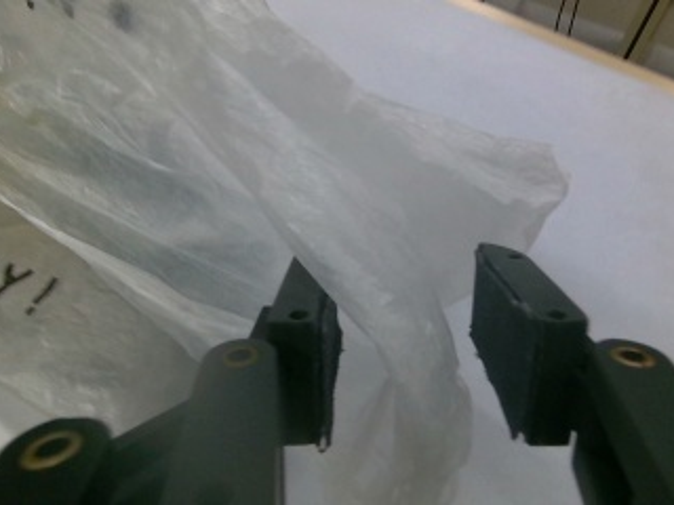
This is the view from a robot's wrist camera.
Tell me how far into the scene the surface at [664, 123] sits, measured from the camera. Give it in metres.

~0.297 m

Tell me how far into the scene the surface at [403, 59] sits, measured from the camera. Give it in metres.

~0.344 m

Tell me how far into the scene the surface at [43, 386] sits, measured from the camera. Give it in metres.

~0.187 m

Tell me how far into the scene the surface at [78, 146] sits, measured from the camera. Give it in metres.

~0.184 m

